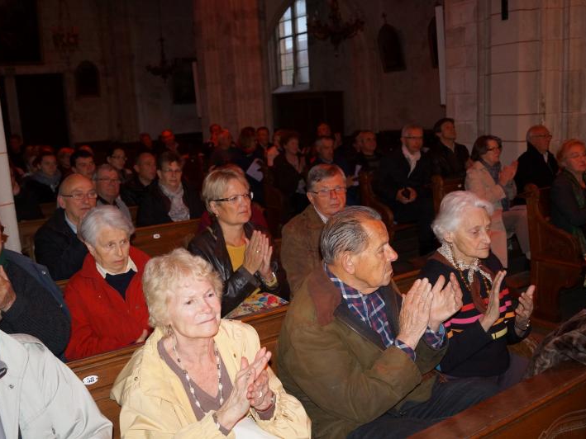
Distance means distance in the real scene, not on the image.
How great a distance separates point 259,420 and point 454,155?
218 inches

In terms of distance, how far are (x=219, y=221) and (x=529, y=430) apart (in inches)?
84.1

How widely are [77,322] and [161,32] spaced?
17489 millimetres

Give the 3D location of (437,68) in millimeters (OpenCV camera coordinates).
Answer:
(3178, -3314, 13158)

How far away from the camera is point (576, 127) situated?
715cm

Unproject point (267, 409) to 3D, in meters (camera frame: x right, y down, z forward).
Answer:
(-0.09, 0.67, 2.10)

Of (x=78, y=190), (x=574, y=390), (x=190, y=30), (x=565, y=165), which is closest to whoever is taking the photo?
(x=574, y=390)

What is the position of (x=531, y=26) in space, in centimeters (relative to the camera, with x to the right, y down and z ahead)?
(270, -219, 679)

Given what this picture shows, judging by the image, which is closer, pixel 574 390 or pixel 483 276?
pixel 574 390

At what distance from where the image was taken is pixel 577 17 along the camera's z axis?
681 cm

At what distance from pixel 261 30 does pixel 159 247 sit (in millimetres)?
11649

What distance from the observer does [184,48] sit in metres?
19.3

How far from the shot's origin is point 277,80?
18.6 metres

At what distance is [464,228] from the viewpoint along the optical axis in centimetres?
288

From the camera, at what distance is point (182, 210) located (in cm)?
555

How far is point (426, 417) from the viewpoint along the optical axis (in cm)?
259

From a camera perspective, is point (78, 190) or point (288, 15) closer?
point (78, 190)

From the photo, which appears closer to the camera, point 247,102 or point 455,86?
point 455,86

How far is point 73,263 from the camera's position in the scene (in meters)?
3.72

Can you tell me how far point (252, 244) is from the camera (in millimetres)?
3202

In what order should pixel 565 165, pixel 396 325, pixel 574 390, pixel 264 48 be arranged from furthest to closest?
pixel 264 48 > pixel 565 165 > pixel 396 325 > pixel 574 390

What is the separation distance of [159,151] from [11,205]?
9.49 meters

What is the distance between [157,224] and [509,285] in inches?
118
